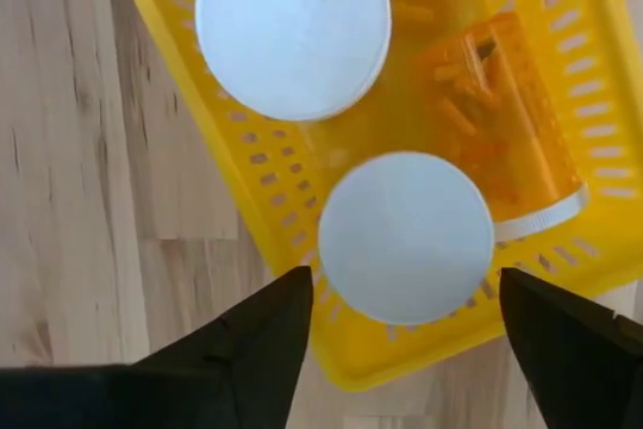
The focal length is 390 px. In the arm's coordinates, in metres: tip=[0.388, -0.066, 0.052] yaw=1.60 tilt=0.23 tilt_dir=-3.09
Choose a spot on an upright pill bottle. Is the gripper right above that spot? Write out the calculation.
Upright pill bottle: at (404, 236)
Going straight down, the gripper lands at: (412, 281)
Error right in the image ≈ -0.004 m
Error up in the image ≈ 0.016 m
Image right, in the arm's axes = (cos(yaw), sin(yaw)) = (cos(1.60), sin(1.60)) = (-0.029, 1.000)
Image up, in the arm's axes = (-sin(yaw), cos(yaw)) = (-1.000, -0.029)
Move = error right × image right + error up × image up = -0.004 × (-0.029, 1.000) + 0.016 × (-1.000, -0.029) = (-0.016, -0.004) m
Goal = tip + move = (0.388, -0.066) + (-0.016, -0.004) = (0.372, -0.070) m
Length of the move = √((-0.016)² + (-0.004)²) = 0.016 m
Lined up (within 0.02 m)? 0.016 < 0.02, so yes
